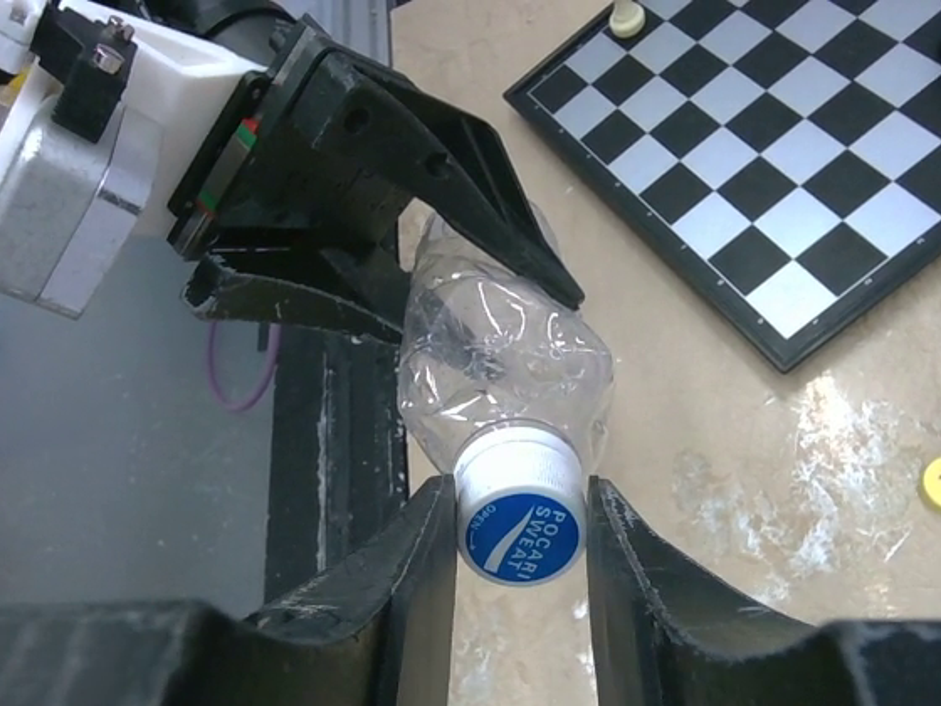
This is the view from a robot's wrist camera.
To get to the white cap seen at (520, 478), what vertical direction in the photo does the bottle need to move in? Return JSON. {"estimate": "down"}
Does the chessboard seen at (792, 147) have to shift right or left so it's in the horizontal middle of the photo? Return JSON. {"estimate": "left"}
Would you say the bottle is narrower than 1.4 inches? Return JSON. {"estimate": false}
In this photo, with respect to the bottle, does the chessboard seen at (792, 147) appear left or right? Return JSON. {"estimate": "right"}
